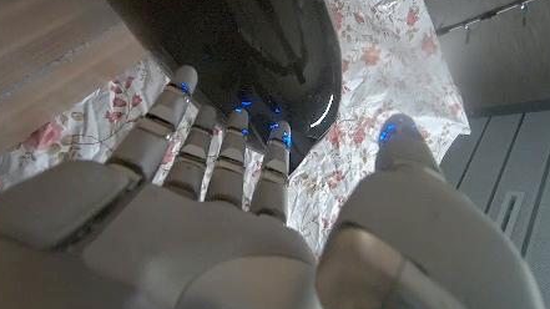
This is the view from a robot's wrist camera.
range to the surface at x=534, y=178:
63 inches
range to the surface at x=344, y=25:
31 inches
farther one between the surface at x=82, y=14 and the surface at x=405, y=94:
the surface at x=405, y=94
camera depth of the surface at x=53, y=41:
9 inches
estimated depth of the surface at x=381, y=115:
34 inches
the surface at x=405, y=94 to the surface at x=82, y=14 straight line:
36 inches
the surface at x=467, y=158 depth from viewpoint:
76 inches
